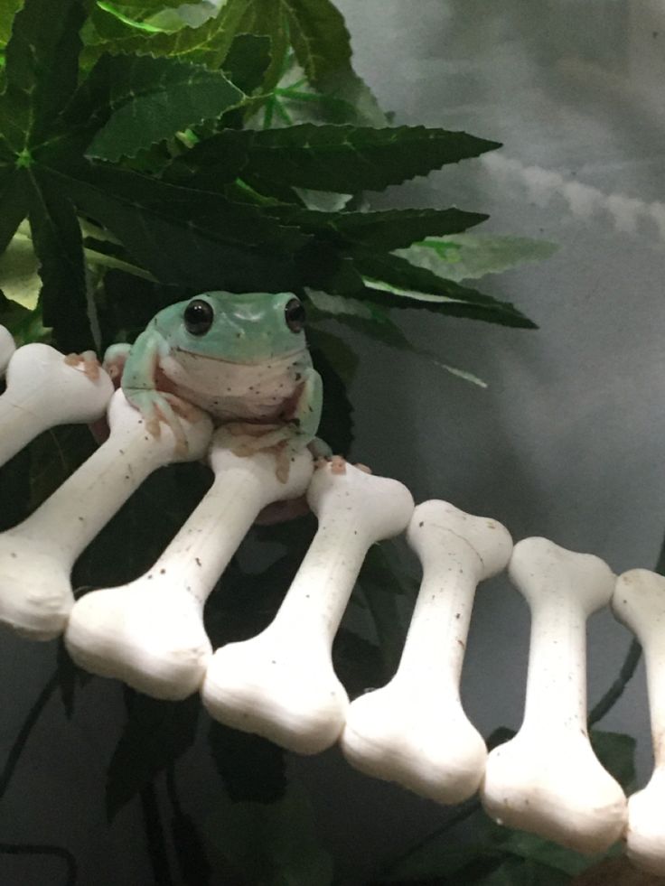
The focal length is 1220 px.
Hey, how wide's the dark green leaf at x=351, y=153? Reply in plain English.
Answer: I'd put it at 0.017 metres.
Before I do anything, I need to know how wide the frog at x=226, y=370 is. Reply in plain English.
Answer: Looks like 0.054 metres.
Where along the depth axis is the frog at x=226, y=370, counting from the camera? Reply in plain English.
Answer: Roughly 0.303 metres.
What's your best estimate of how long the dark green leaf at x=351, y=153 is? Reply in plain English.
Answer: I'd guess 0.073 metres.
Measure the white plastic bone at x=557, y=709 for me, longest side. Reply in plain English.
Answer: It's about 0.061 metres long.
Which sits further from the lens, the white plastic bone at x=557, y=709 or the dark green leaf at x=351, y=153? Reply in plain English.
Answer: The dark green leaf is more distant.
